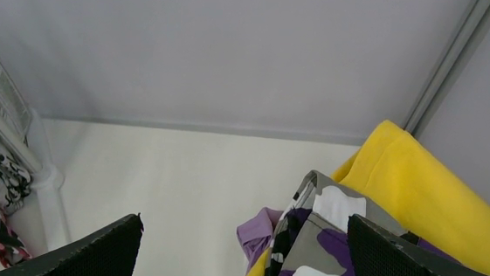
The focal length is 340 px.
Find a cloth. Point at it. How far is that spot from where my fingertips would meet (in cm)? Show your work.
Where the fingertips would meet: pixel (242, 219), depth ~ 14.9 cm
Cloth: pixel (391, 170), depth ~ 35.9 cm
Ahead = object depth - fingertip depth = 35.9 - 14.9 = 21.0 cm
Right of the fingertips ~ 15.2 cm
Down from the fingertips ~ -2.3 cm
Total distance = sqrt(ahead**2 + right**2 + down**2) = sqrt(21.0**2 + 15.2**2 + (-2.3)**2) = 26.0 cm
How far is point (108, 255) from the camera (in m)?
0.12
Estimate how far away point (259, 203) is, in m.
0.62
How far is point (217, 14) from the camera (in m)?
0.53
